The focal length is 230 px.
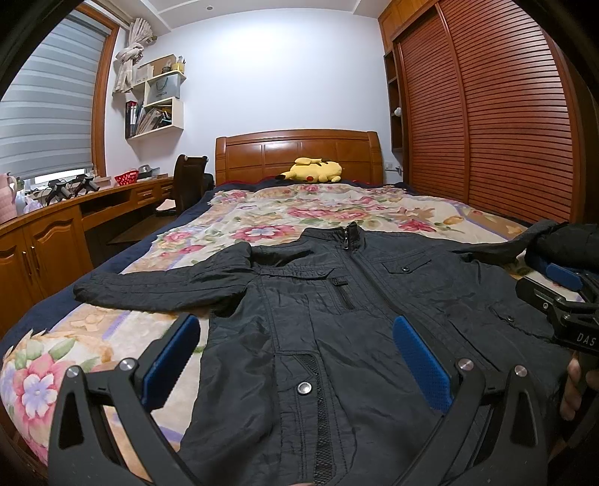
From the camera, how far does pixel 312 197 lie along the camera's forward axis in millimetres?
1452

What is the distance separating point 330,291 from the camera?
1.256 ft

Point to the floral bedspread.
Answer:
(330,213)

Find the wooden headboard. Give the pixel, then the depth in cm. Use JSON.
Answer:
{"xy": [300, 153], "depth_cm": 184.0}

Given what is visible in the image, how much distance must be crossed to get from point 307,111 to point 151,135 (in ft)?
4.850

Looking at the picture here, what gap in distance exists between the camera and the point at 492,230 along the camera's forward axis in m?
0.563

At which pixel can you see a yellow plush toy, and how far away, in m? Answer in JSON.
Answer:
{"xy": [313, 173], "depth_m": 1.662}

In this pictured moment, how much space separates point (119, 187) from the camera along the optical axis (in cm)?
110.8

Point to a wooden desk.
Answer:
[49, 228]

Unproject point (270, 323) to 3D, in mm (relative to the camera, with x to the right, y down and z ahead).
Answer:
(-36, 99, 295)

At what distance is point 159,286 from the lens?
0.394 metres

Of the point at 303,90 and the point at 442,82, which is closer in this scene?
the point at 442,82

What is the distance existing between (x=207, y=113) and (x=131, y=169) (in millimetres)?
900

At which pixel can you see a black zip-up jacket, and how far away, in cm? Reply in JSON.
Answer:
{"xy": [330, 307], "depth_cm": 33.2}

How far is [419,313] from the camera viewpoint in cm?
28.2

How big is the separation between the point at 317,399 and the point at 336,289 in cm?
23.4

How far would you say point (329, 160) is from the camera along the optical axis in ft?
6.091

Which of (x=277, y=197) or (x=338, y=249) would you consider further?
(x=277, y=197)

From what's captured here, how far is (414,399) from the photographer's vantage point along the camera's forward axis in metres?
0.145

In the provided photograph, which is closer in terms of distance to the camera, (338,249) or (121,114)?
(338,249)

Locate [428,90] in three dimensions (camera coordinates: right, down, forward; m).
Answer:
(0.886, -1.074, 1.098)

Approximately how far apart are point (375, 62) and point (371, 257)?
2.267 m
